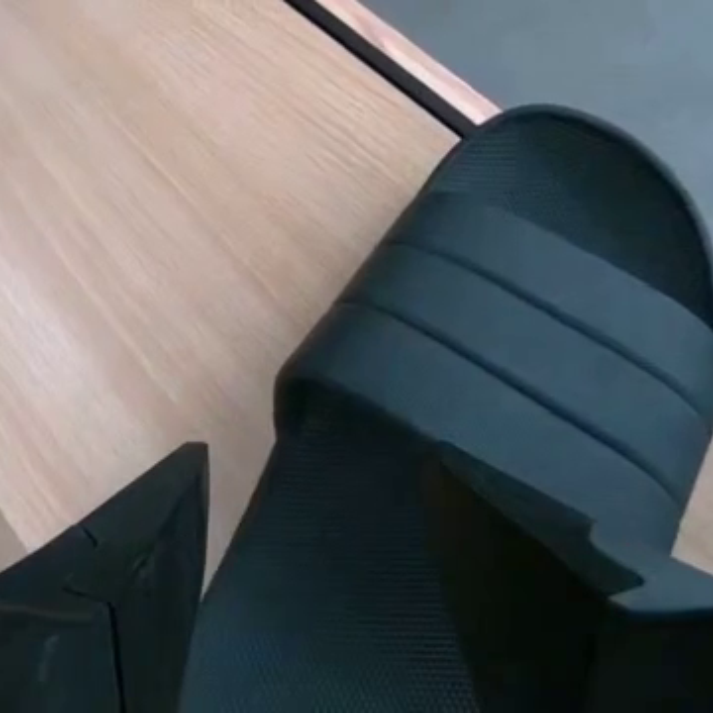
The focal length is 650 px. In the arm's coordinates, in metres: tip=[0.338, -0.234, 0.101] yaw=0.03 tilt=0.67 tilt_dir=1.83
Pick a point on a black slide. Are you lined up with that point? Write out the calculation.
Black slide: pixel (486, 397)
Where the gripper would land if it went straight down: (341, 490)
Error right in the image ≈ 0.035 m
Error up in the image ≈ 0.021 m
Image right, in the arm's axes = (cos(yaw), sin(yaw)) = (cos(0.03), sin(0.03)) = (1.000, 0.030)
Image up, in the arm's axes = (-sin(yaw), cos(yaw)) = (-0.030, 1.000)
Move = error right * image right + error up * image up = 0.035 * (1.000, 0.030) + 0.021 * (-0.030, 1.000) = (0.034, 0.022) m
Goal = tip + move = (0.338, -0.234) + (0.034, 0.022) = (0.372, -0.212) m
Distance to move = sqrt(0.034^2 + 0.022^2) = 0.040 m
Lined up (within 0.02 m)? 0.040 >= 0.02, so no
